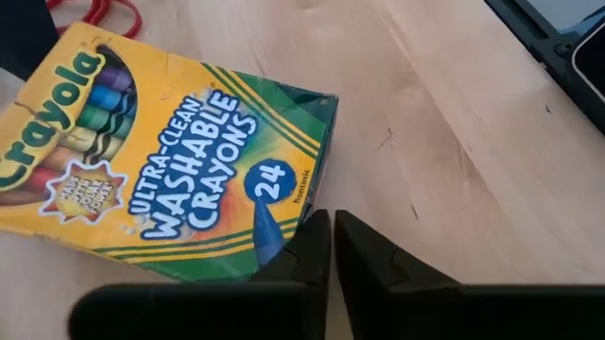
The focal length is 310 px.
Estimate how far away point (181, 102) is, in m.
0.099
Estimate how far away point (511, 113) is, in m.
0.121
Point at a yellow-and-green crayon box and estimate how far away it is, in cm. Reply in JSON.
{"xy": [164, 147], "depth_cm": 9.3}
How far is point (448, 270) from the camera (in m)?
0.099
